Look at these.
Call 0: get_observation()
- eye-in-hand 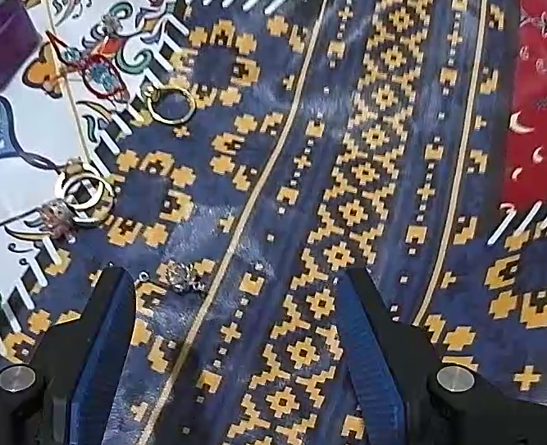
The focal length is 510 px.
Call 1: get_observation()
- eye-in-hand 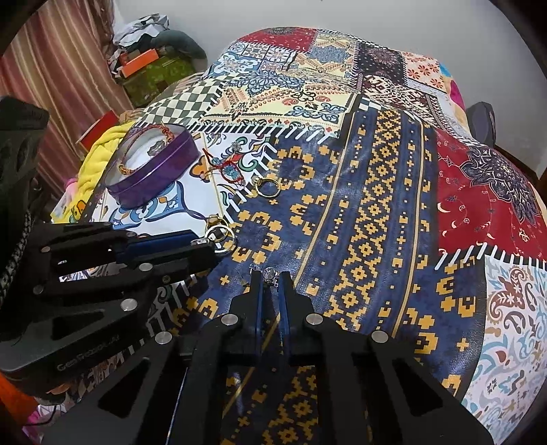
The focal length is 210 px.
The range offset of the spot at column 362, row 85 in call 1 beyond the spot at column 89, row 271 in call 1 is 23.9 cm.
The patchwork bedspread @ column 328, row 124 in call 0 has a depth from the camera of 20.2 cm.
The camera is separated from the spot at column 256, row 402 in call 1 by 8.3 cm.
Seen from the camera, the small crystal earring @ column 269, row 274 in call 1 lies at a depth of 12.8 cm.
